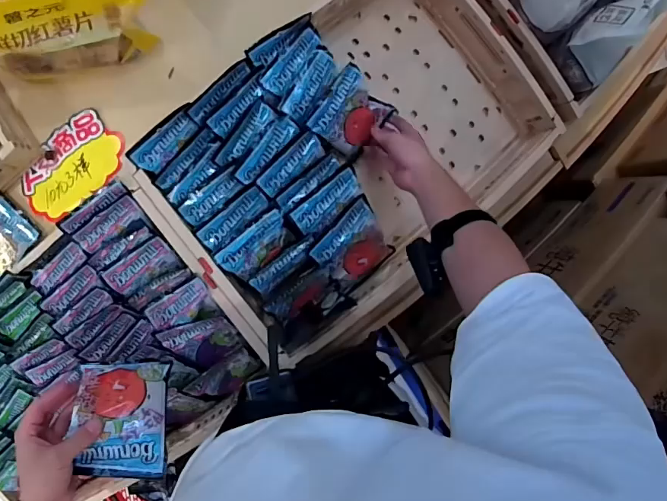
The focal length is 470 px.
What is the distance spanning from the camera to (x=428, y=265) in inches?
22.26

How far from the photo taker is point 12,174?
642 mm

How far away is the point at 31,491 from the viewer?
0.35 meters

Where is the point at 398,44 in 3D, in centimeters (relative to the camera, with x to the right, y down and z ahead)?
(12.8, -34.0, 73.7)

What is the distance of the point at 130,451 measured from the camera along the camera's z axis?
0.41 meters

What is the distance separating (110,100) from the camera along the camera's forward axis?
69.5cm

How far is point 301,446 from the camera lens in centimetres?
38.4

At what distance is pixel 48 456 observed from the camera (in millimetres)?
370

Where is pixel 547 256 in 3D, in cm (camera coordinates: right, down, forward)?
(40.6, 1.6, 80.8)

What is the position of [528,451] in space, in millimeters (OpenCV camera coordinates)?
(126, 118, 249)

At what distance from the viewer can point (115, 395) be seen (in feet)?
1.45

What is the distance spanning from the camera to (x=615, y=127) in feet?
3.18
